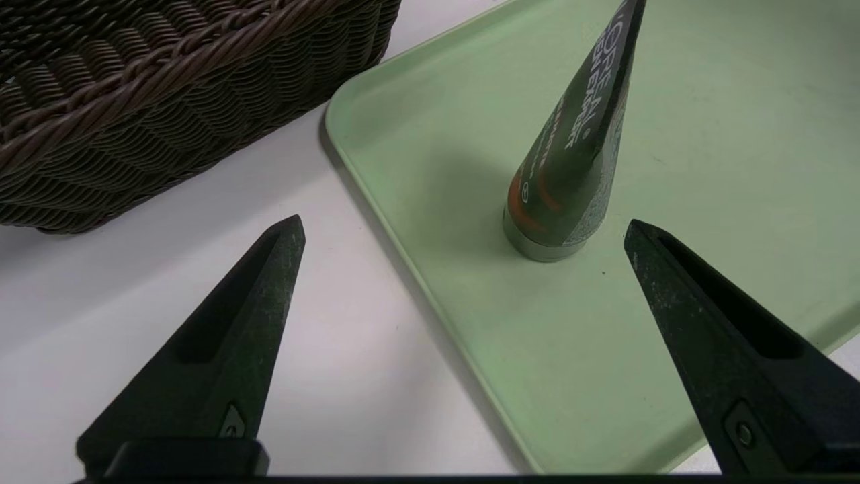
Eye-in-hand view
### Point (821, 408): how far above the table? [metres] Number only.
0.155

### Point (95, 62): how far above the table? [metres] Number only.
0.015

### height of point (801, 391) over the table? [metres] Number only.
0.153

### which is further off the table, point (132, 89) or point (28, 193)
point (132, 89)

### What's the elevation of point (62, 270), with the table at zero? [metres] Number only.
0.000

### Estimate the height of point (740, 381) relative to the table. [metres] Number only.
0.145

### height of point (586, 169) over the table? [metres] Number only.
0.108

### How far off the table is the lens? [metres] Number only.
0.227

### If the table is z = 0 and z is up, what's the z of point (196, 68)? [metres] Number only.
0.096

